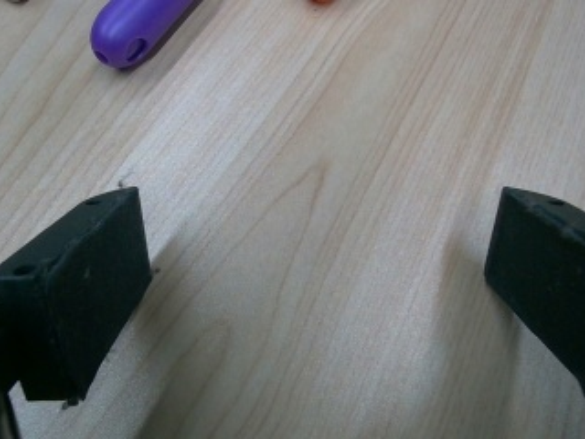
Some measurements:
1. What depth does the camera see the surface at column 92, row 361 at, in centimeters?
About 6.2 centimeters.
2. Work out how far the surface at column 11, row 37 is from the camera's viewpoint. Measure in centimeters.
About 12.9 centimeters.
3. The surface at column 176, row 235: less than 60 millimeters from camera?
No.
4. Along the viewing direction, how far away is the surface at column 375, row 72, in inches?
About 4.9 inches.
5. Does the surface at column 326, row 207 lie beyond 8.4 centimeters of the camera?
Yes.
